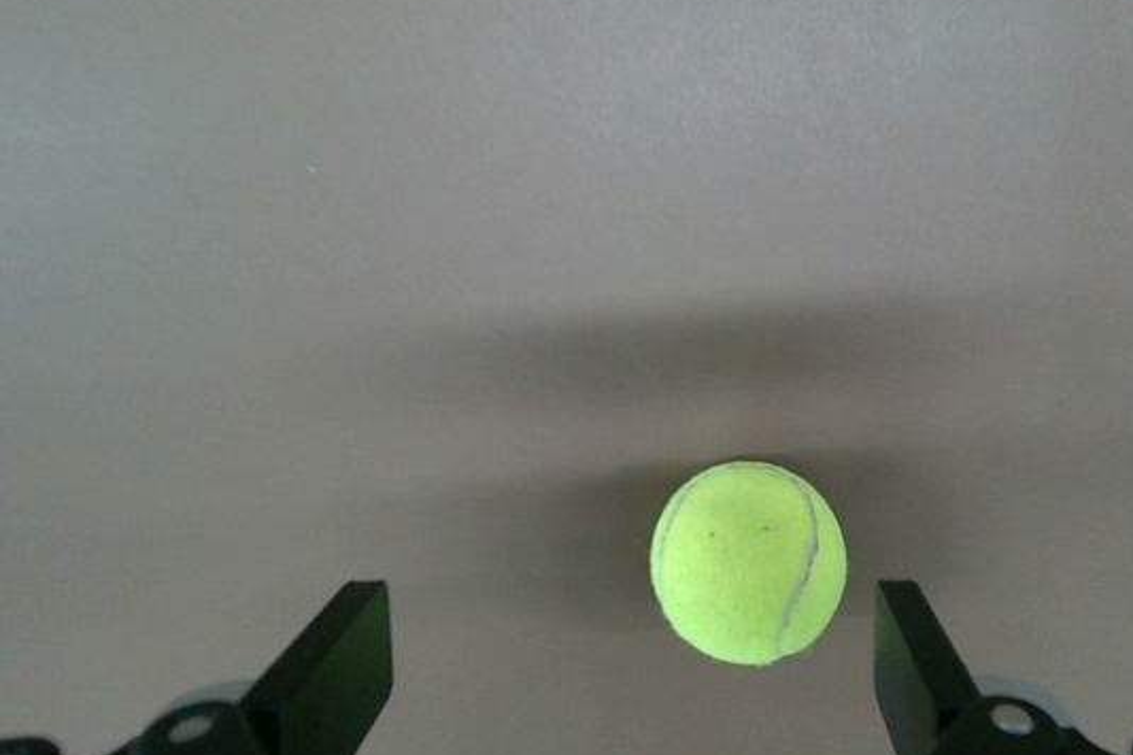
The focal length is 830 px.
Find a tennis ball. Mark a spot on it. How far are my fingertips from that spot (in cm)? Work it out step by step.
Where the fingertips would meet: at (635, 595), depth ≈ 16.4 cm
Tennis ball: at (749, 562), depth ≈ 25.9 cm
Forward = object depth - fingertip depth = 25.9 - 16.4 = 9.5 cm
Right of the fingertips ≈ 3.0 cm
Down from the fingertips ≈ 2.5 cm
Total distance = √(forward² + right² + down²) = √(9.5² + 3.0² + 2.5²) = 10.3 cm
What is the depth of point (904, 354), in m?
0.302
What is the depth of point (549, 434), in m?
0.311
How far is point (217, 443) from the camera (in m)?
0.317
